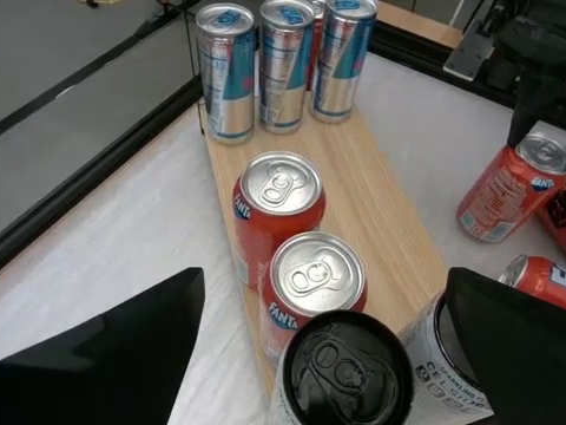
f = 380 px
When the slim blue-and-silver can at pixel (225,21) is moved to the black-topped can at pixel (343,384), is the motion up or down in the image?
1. down
2. up
-> 1. down
Direction check: does moving the slim blue-and-silver can at pixel (225,21) to the red Fanta can at pixel (526,172) mean going left or right in the image?
1. left
2. right
-> 2. right
Which horizontal direction in the frame leads the black-topped can at pixel (343,384) to the red Fanta can at pixel (526,172)?
1. left
2. right
-> 2. right
When the red Fanta can at pixel (526,172) is the comparison point, does the black-topped can at pixel (343,384) sit farther from the camera or closer to it?
1. closer
2. farther
-> 1. closer
Where is the red Fanta can at pixel (526,172) vertically in the frame compared to the black-topped can at pixel (343,384), up or down?
1. down
2. up
-> 2. up
